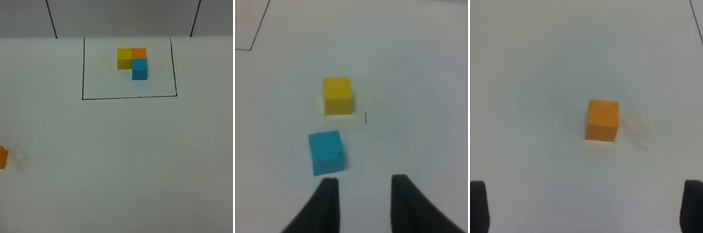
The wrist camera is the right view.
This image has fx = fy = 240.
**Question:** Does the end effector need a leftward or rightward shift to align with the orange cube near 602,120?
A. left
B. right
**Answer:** B. right

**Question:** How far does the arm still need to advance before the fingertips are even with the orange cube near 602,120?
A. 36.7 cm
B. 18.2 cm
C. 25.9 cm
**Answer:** B. 18.2 cm

